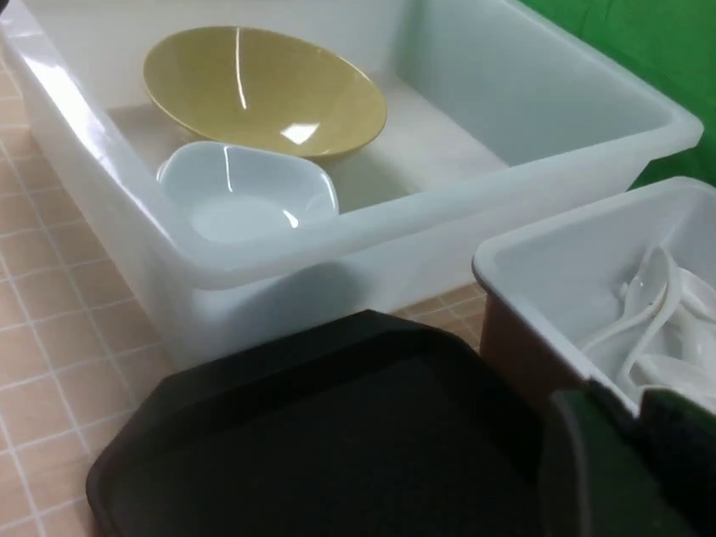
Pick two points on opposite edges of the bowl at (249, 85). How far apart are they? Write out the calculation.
Actual span: about 22.6 cm
Edges: (144, 66), (386, 113)
Span in pixels = sqrt((386 - 144)^2 + (113 - 66)^2) = 247 px
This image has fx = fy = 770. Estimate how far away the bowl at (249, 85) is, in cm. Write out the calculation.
Depth = focal length * actual span / span in pixels = 770 * 22.6 / 247 = 70.5 cm
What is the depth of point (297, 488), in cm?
48.3
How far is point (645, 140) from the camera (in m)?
0.637
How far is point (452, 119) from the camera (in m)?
0.901
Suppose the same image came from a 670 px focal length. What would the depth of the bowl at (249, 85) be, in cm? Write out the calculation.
Depth = focal length * actual span / span in pixels = 670 * 22.6 / 247 = 61.3 cm
